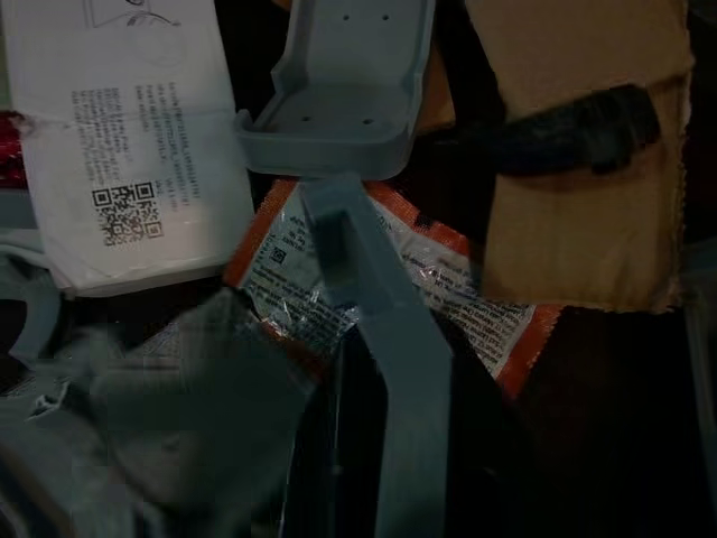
Q: I'm wondering how far the white printed leaflet at x=124, y=135 is from the grey plastic strip at x=375, y=325.
1) 11.8 centimeters
2) 53.7 centimeters
3) 25.1 centimeters
4) 114.9 centimeters
A: 1
Q: I'm wondering how far the spot at pixel x=222, y=224 is from the spot at pixel x=152, y=243.
1) 2.2 centimeters
2) 1.1 centimeters
3) 0.5 centimeters
4) 0.2 centimeters
A: 1
Q: I'm wondering how far the spot at pixel x=437, y=244 is from the spot at pixel x=202, y=166.
1) 4.3 centimeters
2) 15.1 centimeters
3) 8.0 centimeters
A: 3
